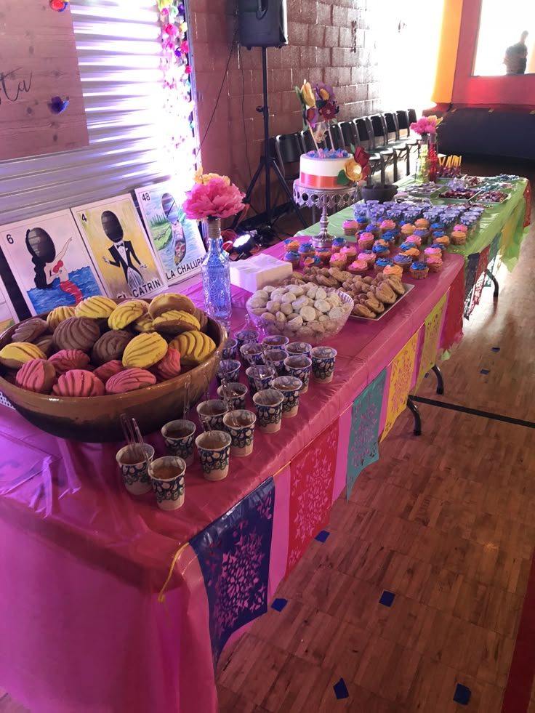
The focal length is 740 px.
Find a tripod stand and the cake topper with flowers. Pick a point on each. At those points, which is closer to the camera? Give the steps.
Tripod stand: at (268, 158), depth ~ 463.5 cm
Cake topper with flowers: at (318, 109), depth ~ 253.8 cm
Comparison: 253.8 < 463.5
Closer to the camera: cake topper with flowers
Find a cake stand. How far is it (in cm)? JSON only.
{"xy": [324, 204], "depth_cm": 248.2}
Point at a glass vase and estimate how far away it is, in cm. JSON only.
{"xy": [216, 275], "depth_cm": 206.6}
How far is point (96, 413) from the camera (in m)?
1.479
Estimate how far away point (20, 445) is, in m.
1.608
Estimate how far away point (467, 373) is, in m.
3.033
